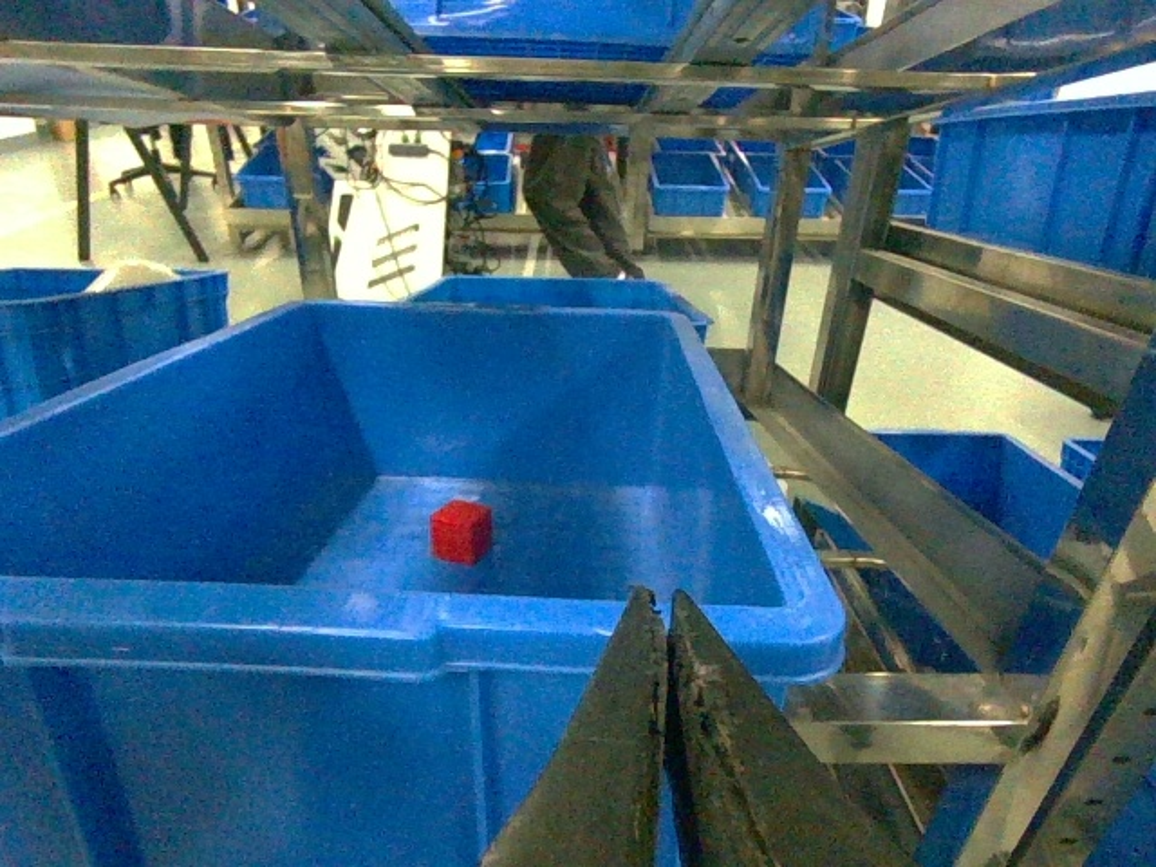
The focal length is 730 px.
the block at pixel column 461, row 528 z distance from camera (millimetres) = 544
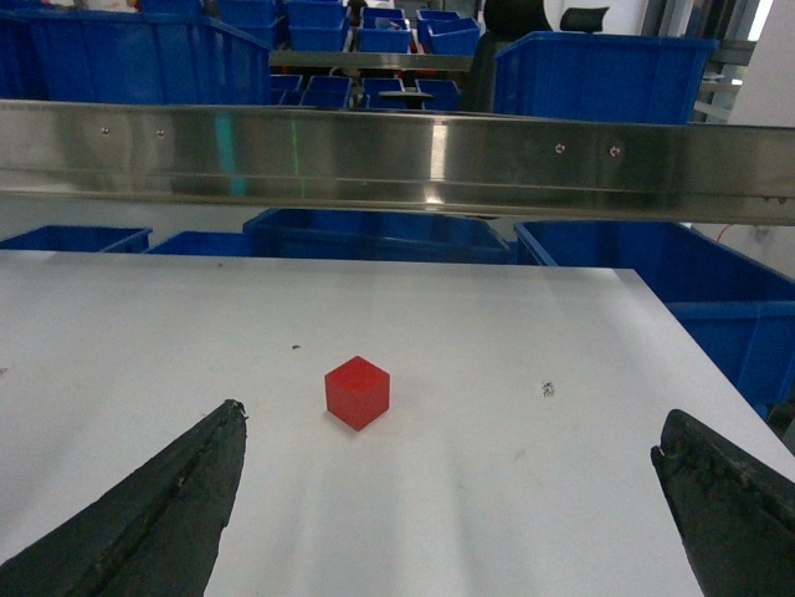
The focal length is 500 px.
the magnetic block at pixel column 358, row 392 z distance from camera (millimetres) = 357
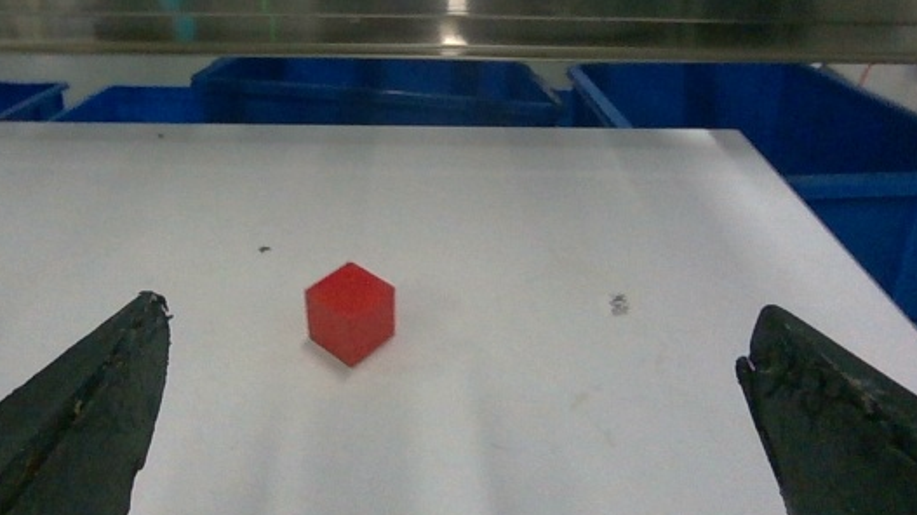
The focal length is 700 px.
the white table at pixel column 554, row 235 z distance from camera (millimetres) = 474
